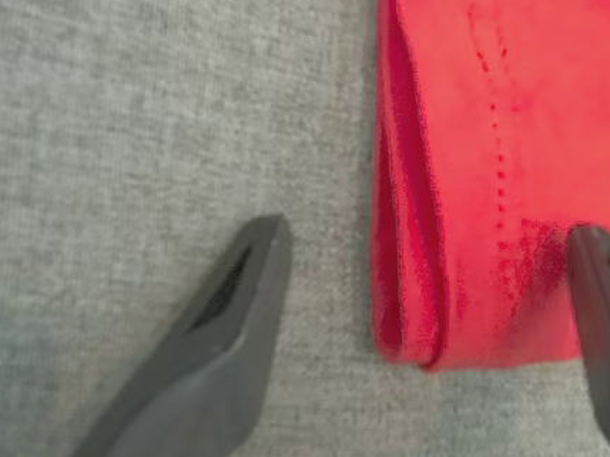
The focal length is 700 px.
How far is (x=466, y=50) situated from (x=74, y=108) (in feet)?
0.178

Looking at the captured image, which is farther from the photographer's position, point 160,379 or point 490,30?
point 490,30

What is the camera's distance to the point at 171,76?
0.092 meters

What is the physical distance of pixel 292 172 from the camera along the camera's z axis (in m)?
0.097

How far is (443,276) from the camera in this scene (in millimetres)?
95

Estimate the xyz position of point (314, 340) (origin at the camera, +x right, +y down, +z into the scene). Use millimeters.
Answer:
(1, 15, 97)

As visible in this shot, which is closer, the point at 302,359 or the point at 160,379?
the point at 160,379

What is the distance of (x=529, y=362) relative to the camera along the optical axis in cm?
10.5

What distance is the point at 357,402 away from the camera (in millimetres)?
99

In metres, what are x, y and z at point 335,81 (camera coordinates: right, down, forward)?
(0.004, -0.021, 0.099)

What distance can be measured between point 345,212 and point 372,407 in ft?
0.093

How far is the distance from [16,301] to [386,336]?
0.154ft

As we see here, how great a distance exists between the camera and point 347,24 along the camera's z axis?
0.328 ft

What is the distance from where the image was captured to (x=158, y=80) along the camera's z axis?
0.092m

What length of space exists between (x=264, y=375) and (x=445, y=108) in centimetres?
4.4

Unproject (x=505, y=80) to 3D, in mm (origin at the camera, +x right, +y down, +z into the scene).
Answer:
(31, -23, 105)

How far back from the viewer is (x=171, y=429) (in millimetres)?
72

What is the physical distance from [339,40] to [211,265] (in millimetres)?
37

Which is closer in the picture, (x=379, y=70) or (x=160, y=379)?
(x=160, y=379)

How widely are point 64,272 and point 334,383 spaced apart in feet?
0.124

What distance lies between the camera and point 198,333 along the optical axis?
0.081 m
